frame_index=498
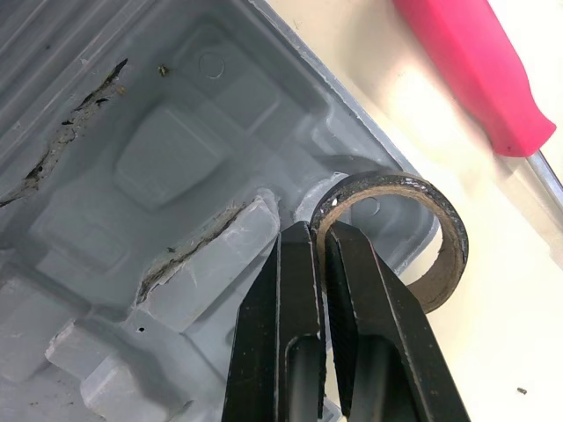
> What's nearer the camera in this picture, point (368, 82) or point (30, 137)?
Point (30, 137).
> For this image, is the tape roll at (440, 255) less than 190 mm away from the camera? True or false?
True.
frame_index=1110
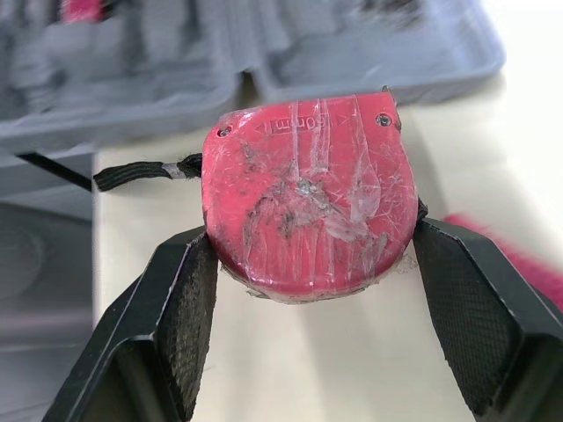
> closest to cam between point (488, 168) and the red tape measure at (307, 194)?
The red tape measure at (307, 194).
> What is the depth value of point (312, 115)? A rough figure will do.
100 mm.
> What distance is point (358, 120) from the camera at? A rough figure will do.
99 mm.
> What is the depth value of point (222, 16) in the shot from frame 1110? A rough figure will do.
168 mm.
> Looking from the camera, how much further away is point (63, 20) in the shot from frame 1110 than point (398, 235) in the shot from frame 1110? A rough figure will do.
78 mm.
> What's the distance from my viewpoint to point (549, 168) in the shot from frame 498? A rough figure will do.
135 mm.
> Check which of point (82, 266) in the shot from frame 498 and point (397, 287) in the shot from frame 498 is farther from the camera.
Point (82, 266) in the shot from frame 498.
